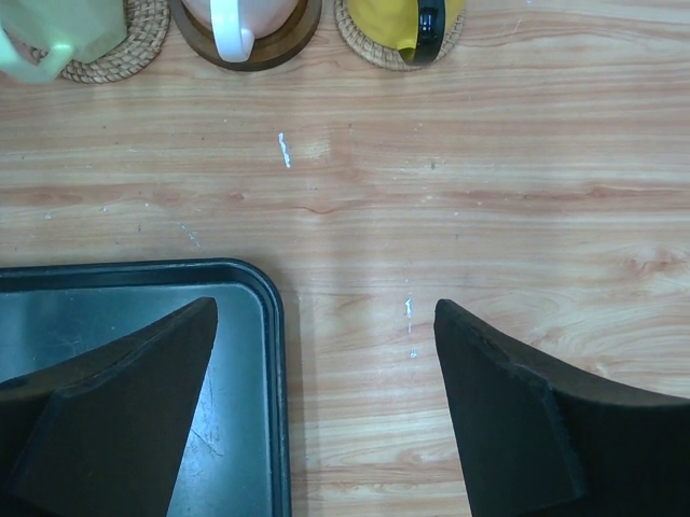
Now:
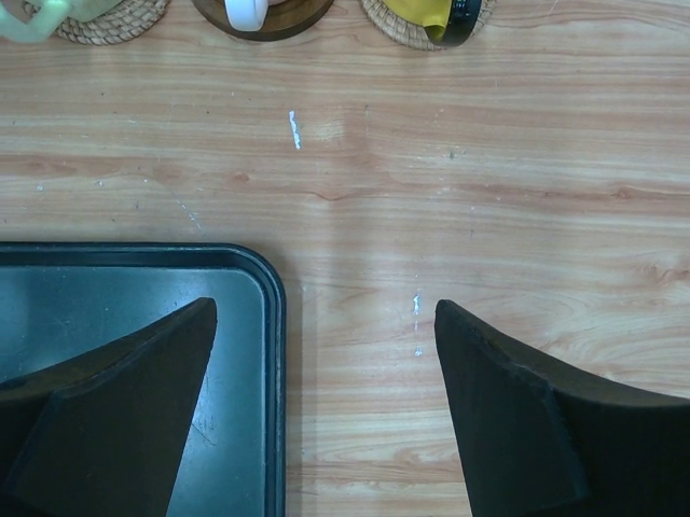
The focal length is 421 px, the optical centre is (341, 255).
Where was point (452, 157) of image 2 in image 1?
[433, 167]
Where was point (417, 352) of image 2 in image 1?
[412, 354]
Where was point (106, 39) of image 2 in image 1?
[107, 77]
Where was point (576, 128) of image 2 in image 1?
[548, 134]
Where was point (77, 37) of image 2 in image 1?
[80, 77]
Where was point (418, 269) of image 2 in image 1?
[408, 274]
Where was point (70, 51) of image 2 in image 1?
[74, 90]
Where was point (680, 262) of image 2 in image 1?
[658, 254]
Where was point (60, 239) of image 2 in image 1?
[68, 264]
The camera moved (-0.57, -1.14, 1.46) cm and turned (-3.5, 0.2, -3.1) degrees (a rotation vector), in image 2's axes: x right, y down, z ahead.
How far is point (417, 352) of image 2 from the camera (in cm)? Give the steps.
Same point in image 1: (412, 354)
Lens distortion: small
With the camera's turn undone = (412, 354) rotated by (3.5, -0.2, 3.1) degrees = (405, 331)
Shift in y = 331 − 352 = -21 px
Pixels from centre = 331 − 255 = 76 px
Depth = (focal length × move down − pixels from centre × move ahead) ÷ shift = (421 × (-1.14) − 76 × 1.46) ÷ (-21) = (-479.94 − 110.96) ÷ (-21) = -590.9 ÷ (-21) = 28.1 cm
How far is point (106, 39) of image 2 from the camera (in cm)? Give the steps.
Same point in image 1: (107, 77)
Lens distortion: small
With the camera's turn undone = (107, 77) rotated by (3.5, -0.2, 3.1) degrees = (109, 32)
Shift in y = 32 − 39 = -7 px, too small to triangulate
Depth ≈ 27.3 cm
